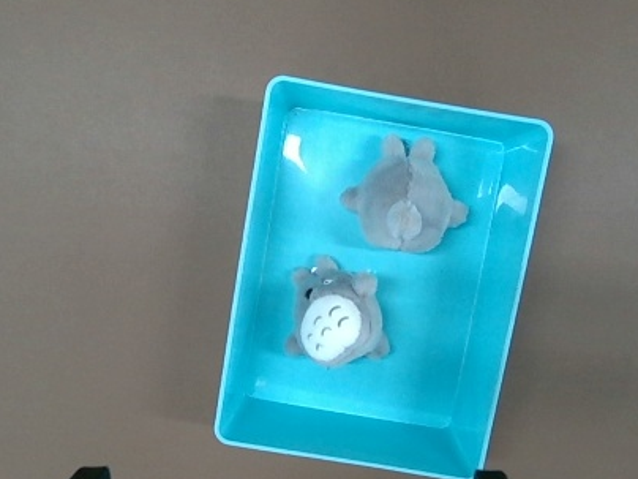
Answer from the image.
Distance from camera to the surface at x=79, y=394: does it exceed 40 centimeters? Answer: yes
